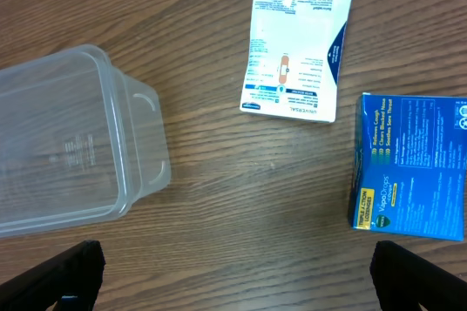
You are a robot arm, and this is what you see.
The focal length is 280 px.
Please report the distance between the fingertips and the container located at column 63, row 149. (Unit: cm)
31.7 centimetres
